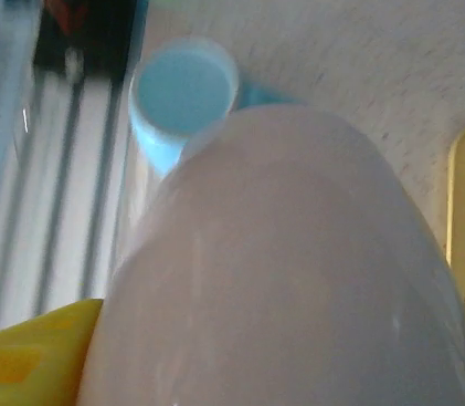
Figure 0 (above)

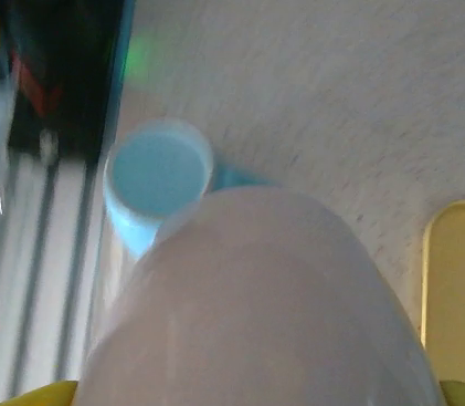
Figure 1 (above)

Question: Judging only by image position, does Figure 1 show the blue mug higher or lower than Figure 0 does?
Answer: Lower

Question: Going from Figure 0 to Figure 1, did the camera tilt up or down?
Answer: Up

